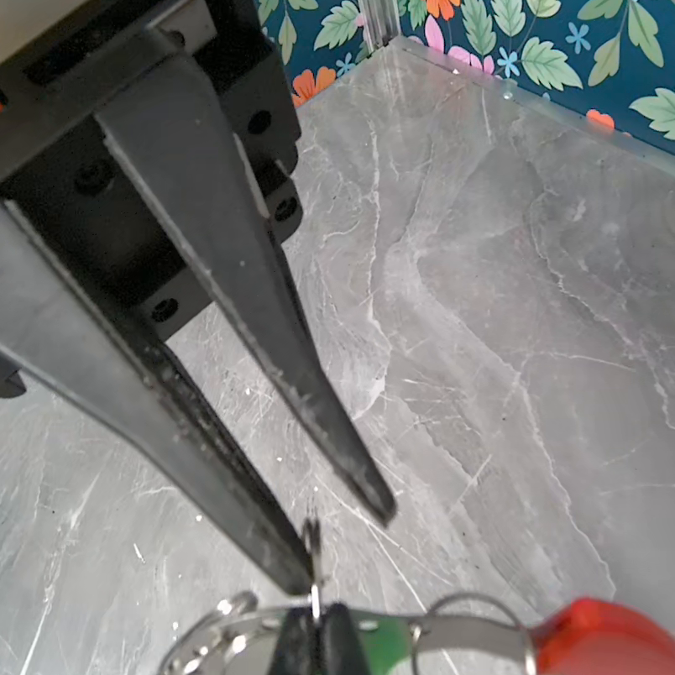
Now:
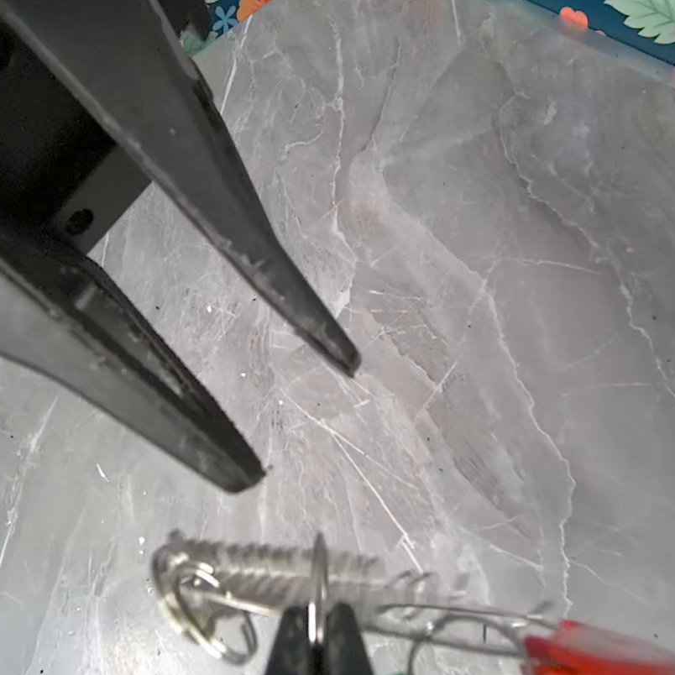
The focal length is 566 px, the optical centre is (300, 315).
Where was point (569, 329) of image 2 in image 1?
[604, 426]
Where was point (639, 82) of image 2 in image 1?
[666, 183]
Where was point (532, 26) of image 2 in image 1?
[560, 127]
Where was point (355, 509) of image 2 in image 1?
[389, 603]
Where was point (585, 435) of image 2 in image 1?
[624, 537]
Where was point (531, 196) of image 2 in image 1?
[563, 291]
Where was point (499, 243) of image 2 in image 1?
[531, 337]
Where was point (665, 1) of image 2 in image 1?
out of view
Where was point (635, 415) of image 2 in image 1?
out of view
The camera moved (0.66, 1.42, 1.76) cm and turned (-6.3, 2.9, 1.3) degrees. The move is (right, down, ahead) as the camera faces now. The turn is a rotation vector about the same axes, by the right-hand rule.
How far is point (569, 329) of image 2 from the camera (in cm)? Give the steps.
Match in image 1: (604, 426)
Lens distortion: small, but non-square pixels can throw off triangulation
Depth ≈ 38.3 cm
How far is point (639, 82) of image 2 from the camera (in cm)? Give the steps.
Match in image 1: (666, 183)
Lens distortion: small, but non-square pixels can throw off triangulation
Depth ≈ 47.3 cm
